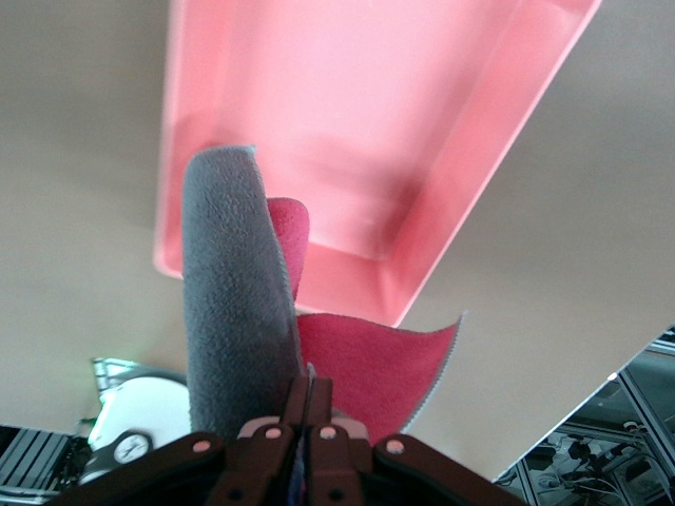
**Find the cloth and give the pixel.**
column 227, row 316

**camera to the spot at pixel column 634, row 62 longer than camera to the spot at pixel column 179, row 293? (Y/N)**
N

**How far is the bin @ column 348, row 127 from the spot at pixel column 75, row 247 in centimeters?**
The distance separating the bin @ column 348, row 127 and the spot at pixel column 75, row 247 is roughly 36.7 cm.

